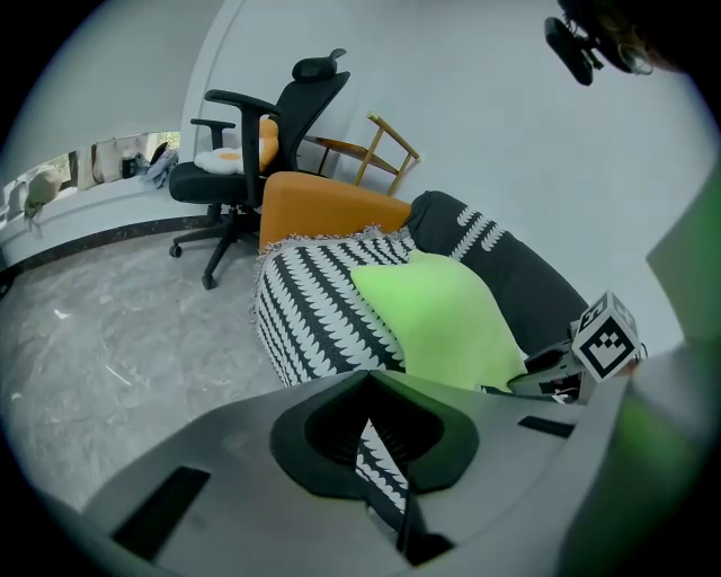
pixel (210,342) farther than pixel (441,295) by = 246 mm
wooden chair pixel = (383,148)
